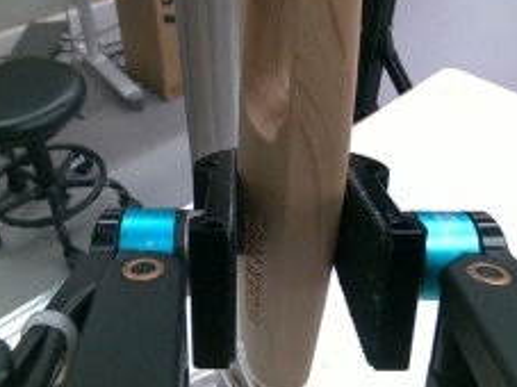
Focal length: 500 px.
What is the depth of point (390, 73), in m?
1.606
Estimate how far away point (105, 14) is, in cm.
246.9
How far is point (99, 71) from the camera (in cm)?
205.8
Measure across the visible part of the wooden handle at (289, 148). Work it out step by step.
Physical span ~ 1.9 cm
Opposite edges: (239, 146), (346, 152)
Span in pixels = sqrt((346 - 239)**2 + (152 - 146)**2) = 107 px
